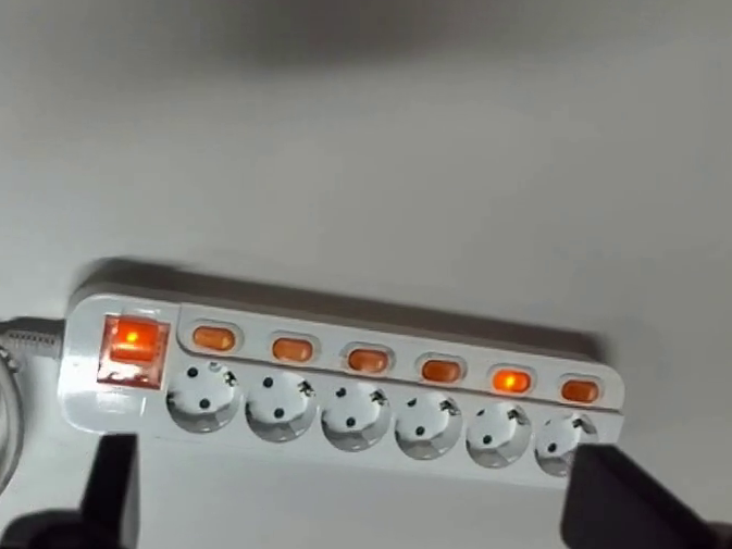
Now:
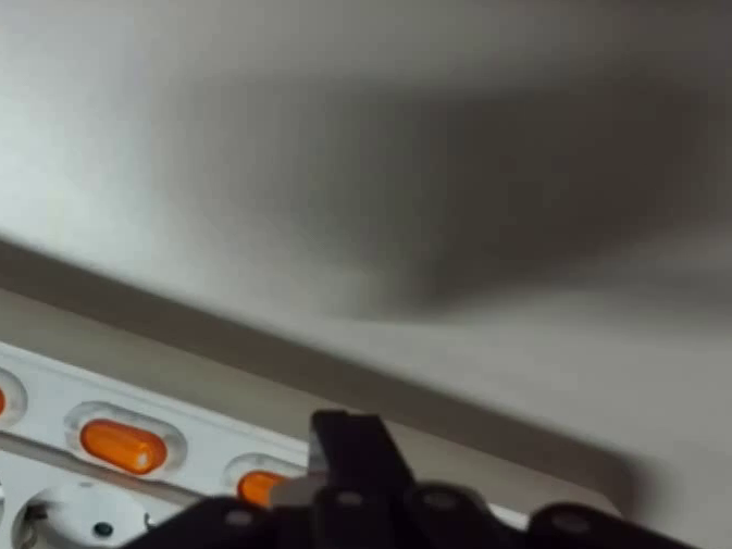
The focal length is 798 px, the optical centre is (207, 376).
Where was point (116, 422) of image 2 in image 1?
[364, 349]
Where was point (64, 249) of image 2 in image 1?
[307, 284]
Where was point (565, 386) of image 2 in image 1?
[549, 302]
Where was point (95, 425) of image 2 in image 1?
[354, 353]
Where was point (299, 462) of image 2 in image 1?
[447, 352]
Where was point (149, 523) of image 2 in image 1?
[384, 400]
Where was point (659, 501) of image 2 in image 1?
[610, 354]
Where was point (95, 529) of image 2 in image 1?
[347, 422]
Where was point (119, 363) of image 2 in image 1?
[354, 325]
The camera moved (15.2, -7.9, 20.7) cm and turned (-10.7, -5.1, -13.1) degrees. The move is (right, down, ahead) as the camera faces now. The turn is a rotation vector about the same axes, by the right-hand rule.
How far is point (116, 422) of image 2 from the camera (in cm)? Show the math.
In image 1: (364, 349)
Lens distortion: small
Corrected for the turn = (364, 349) rotated by (10.7, 5.1, 13.1) degrees = (462, 243)
Disparity in x = 462 - 116 = 346 px
Pixels from centre = 462 - 207 = 255 px
Depth = (focal length · move right - pixels from centre · move ahead) / disparity = (798 · 15.2 - 255 · 20.7) / 346 = (12129.6 - 5278.5) / 346 = 6851.1 / 346 = 19.8 cm
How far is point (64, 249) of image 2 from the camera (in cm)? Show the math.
In image 1: (307, 284)
Lens distortion: small
Corrected for the turn = (307, 284) rotated by (10.7, 5.1, 13.1) degrees = (422, 162)
Disparity in x = 422 - 64 = 358 px
Pixels from centre = 422 - 207 = 215 px
Depth = (focal length · move right - pixels from centre · move ahead) / disparity = (798 · 15.2 - 215 · 20.7) / 358 = (12129.6 - 4450.5) / 358 = 7679.1 / 358 = 21.4 cm
